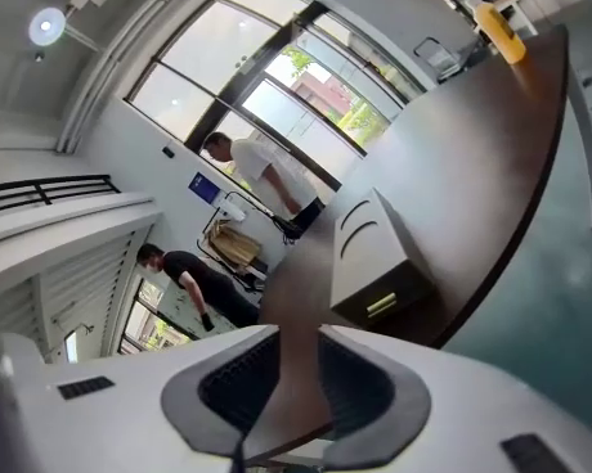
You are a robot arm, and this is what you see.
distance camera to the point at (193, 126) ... 2.71 m.
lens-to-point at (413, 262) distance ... 0.19 m.
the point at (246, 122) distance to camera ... 2.78 m.
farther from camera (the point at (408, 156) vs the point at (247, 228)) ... The point at (247, 228).
